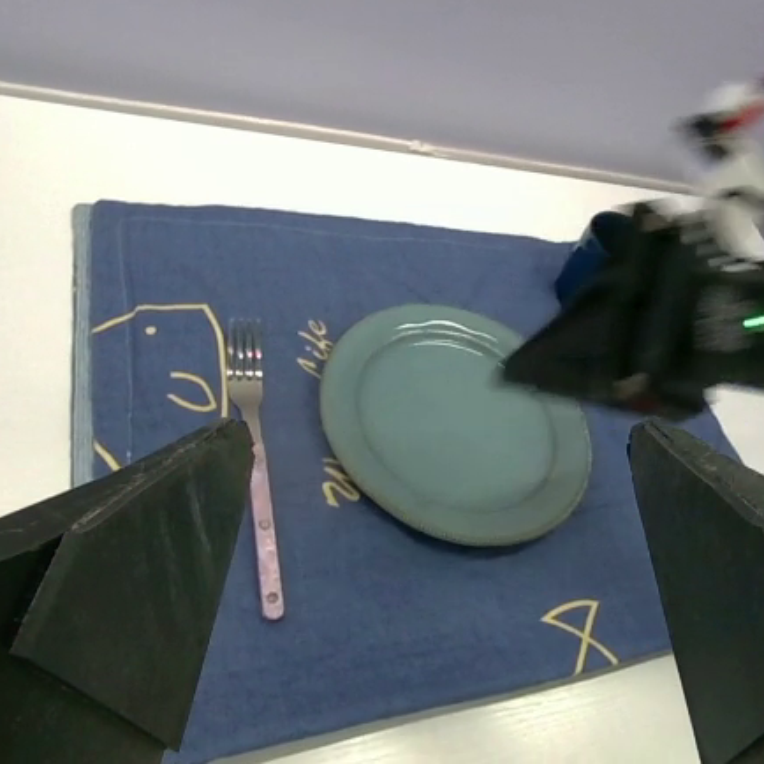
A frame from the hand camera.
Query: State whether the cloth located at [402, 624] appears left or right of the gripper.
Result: left
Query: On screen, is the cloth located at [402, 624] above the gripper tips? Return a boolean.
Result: false
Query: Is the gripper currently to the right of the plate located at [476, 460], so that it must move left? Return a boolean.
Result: false
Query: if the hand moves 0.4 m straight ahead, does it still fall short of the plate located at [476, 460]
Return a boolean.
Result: false
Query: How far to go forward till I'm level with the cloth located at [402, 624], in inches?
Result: 2.1 in
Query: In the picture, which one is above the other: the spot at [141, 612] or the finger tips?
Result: the finger tips
